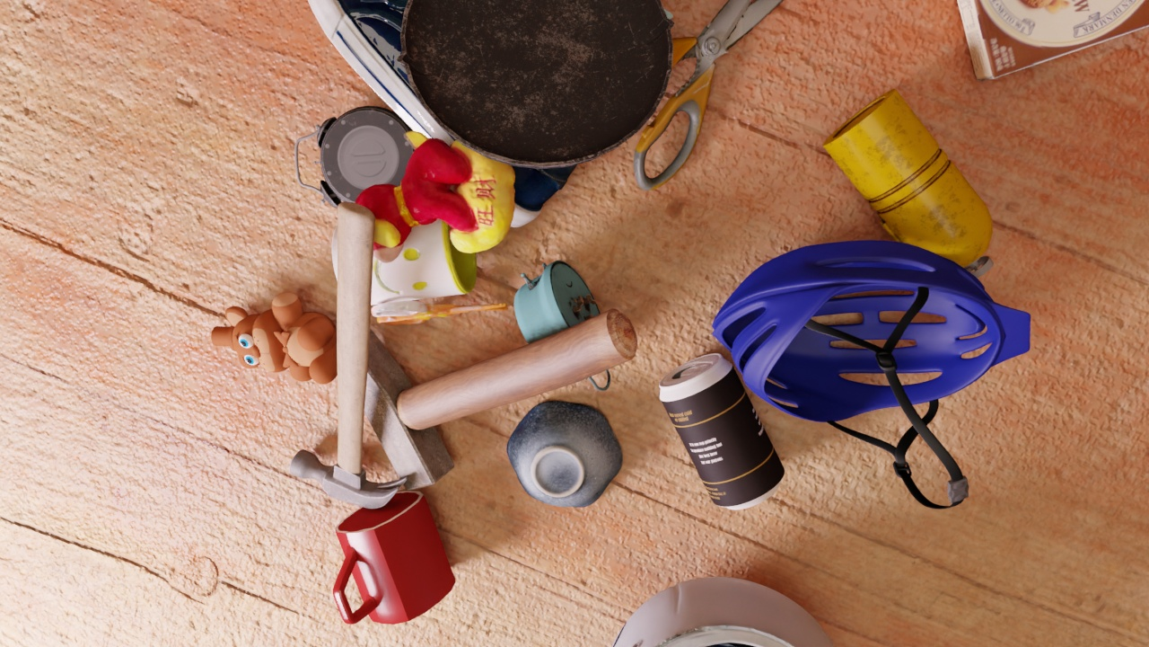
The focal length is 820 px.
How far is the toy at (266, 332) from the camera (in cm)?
77.6
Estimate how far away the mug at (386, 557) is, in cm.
78.5
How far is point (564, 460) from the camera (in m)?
0.747
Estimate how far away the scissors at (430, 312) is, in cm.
74.5
